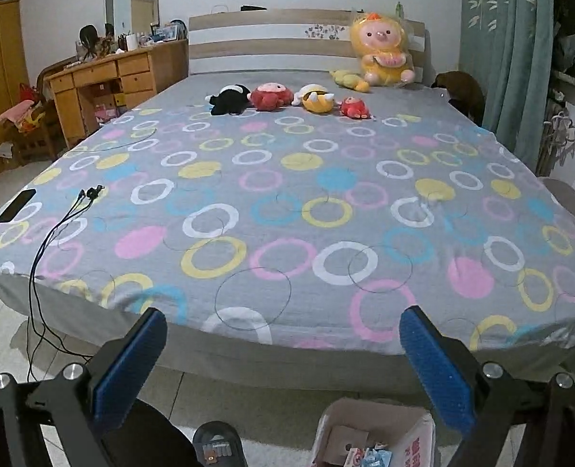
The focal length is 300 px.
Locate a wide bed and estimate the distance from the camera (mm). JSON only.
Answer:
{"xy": [295, 211], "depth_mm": 579}

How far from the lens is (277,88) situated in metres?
1.152

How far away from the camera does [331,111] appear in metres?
1.141

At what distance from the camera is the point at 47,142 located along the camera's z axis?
182.4cm

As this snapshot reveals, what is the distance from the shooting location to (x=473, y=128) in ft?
3.423

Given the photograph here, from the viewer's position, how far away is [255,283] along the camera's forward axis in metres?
0.432

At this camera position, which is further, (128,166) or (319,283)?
(128,166)

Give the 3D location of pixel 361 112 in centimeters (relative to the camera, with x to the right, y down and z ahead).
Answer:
(29.4, -47.8, 107.4)

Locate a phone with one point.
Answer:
(17, 206)

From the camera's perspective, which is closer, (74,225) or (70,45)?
(74,225)

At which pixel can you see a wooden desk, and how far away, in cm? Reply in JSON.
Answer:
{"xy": [109, 86], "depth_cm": 182.3}

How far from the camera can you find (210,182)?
2.196 feet

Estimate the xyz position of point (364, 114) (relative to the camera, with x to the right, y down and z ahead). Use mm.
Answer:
(311, -474, 1077)

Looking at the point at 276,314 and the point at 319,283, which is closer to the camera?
the point at 276,314

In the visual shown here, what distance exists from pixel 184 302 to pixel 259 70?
6.609 ft

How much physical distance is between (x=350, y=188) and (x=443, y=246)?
252mm

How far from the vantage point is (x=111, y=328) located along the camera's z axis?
0.445 m

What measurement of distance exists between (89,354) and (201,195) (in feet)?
2.192

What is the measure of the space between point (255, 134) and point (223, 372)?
2.373ft

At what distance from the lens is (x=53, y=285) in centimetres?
41.8

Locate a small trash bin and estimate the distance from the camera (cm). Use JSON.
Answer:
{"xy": [374, 460], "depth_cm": 49.8}
